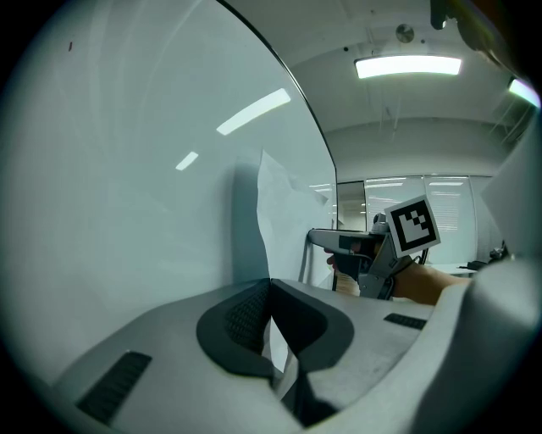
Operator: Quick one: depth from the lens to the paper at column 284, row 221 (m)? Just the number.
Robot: 0.155
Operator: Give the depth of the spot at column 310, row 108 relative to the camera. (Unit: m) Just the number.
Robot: 0.298
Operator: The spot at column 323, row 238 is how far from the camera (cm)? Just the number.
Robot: 20.1
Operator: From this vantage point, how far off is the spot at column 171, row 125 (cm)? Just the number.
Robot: 5.5
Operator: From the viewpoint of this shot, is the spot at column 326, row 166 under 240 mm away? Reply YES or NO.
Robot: NO
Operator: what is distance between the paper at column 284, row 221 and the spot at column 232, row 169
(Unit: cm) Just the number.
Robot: 8.7
